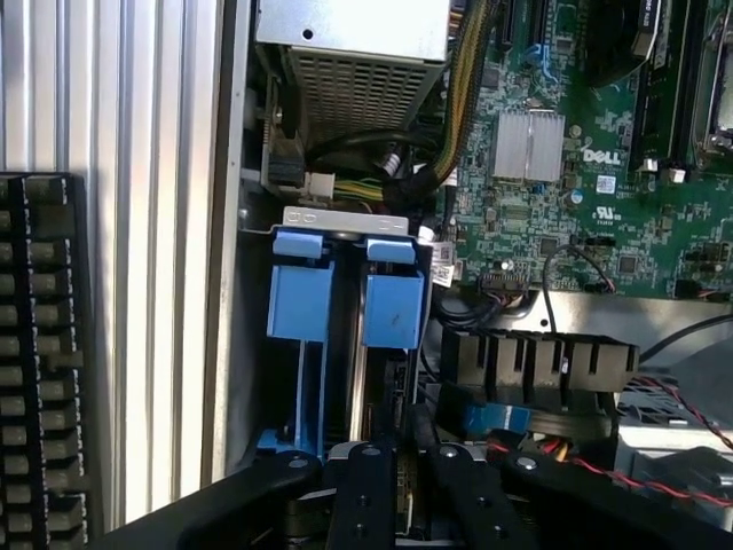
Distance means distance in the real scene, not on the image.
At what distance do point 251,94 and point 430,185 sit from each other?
0.346ft

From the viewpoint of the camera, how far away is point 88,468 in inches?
12.13

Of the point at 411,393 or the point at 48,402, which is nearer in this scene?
the point at 411,393

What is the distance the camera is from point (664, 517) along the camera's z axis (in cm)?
8.4

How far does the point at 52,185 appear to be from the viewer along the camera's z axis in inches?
10.86

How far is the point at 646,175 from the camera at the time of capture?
0.307 metres

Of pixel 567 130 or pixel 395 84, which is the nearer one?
pixel 395 84

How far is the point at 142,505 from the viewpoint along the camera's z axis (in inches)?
13.17

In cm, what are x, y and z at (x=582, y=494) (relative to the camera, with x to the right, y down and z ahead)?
(4.4, 4.4, 9.1)

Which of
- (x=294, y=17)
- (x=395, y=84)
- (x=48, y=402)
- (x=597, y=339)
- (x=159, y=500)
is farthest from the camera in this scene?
(x=159, y=500)

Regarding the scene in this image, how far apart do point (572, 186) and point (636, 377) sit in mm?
146

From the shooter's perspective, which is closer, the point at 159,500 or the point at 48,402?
the point at 48,402

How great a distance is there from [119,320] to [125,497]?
13.5cm

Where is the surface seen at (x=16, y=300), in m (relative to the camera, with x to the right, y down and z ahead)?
(-0.218, 0.013, 0.278)

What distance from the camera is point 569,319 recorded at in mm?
325

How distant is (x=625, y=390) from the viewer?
0.304 metres

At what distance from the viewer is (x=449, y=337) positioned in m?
0.246

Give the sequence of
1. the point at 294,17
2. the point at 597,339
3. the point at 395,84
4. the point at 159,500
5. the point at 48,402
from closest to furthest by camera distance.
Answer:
1. the point at 294,17
2. the point at 395,84
3. the point at 597,339
4. the point at 48,402
5. the point at 159,500

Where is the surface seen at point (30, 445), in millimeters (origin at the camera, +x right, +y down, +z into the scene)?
(-215, 106, 286)

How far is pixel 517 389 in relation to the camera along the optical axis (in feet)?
0.774

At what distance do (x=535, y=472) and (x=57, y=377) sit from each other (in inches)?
11.91

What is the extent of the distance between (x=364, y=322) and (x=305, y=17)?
10.4 cm

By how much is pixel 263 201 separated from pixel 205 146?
157mm
